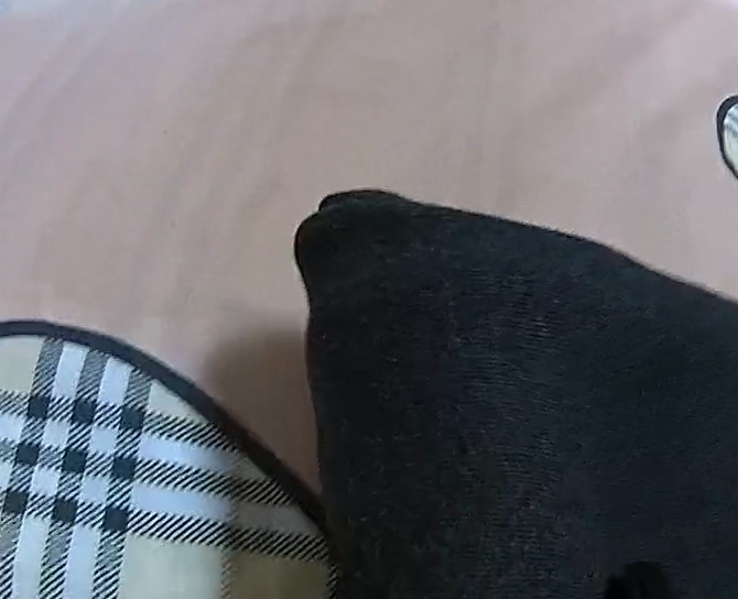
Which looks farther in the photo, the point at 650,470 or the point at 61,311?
the point at 61,311

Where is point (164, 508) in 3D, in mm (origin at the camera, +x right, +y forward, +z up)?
(-48, 146, -45)

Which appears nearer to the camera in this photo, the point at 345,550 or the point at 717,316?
the point at 345,550

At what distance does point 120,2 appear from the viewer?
240mm

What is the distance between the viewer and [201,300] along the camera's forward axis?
0.588ft

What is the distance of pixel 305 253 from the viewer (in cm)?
13.7

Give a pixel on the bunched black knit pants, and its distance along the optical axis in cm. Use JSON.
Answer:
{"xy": [623, 503], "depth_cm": 11.0}

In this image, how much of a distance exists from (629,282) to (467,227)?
0.034 metres

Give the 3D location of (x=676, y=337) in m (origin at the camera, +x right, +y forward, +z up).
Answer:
(0.060, 0.125, -0.006)

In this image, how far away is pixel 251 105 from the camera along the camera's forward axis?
0.224 metres

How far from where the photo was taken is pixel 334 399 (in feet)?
0.388

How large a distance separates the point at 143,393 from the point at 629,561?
0.382 ft

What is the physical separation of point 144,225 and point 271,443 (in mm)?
74

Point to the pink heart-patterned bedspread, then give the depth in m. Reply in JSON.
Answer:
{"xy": [183, 107], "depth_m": 0.216}

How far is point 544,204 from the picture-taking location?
9.24 inches

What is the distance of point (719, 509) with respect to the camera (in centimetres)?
11.6

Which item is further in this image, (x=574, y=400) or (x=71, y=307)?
(x=71, y=307)

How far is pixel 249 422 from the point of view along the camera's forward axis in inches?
6.43

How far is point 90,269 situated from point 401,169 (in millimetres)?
105
